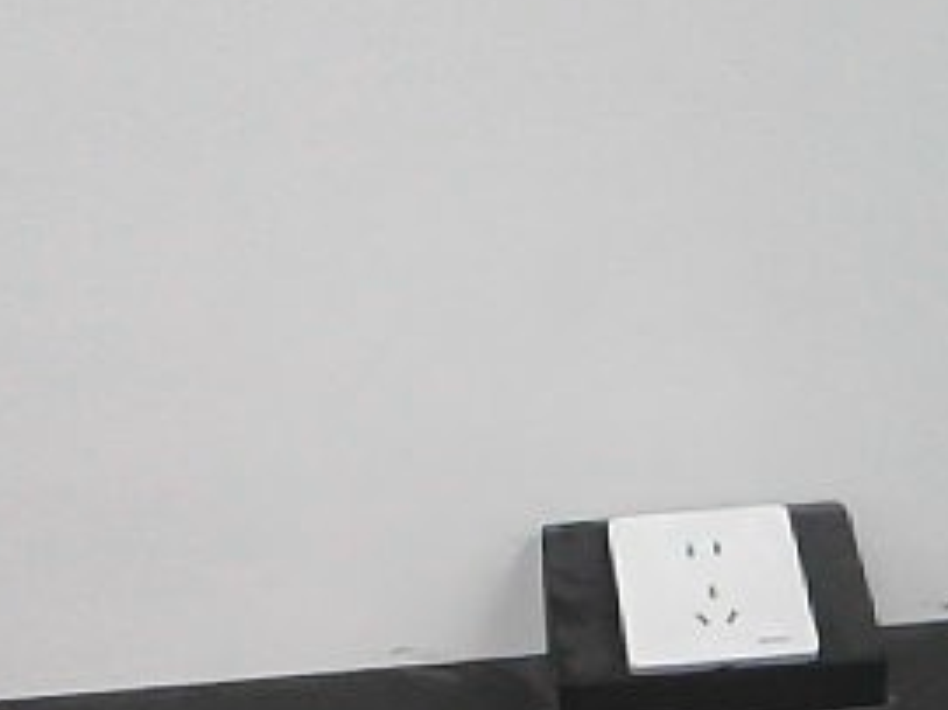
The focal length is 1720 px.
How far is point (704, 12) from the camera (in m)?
0.734
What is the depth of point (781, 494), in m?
0.827
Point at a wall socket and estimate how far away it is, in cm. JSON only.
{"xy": [715, 592], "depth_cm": 78.1}
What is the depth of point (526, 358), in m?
0.792
